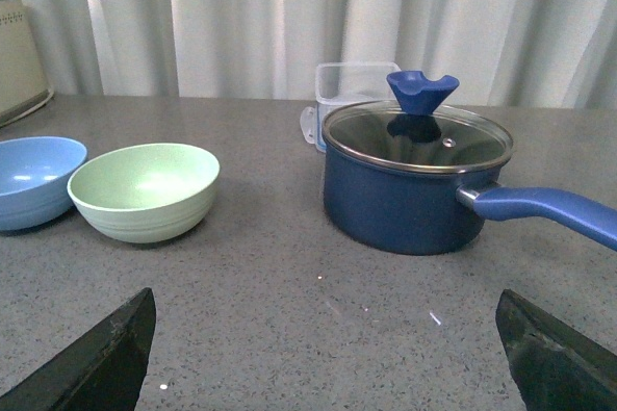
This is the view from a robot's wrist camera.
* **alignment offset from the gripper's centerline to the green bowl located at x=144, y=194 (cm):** left by 16 / down by 14
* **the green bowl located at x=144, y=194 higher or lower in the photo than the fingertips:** higher
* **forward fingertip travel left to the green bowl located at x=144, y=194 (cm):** 31
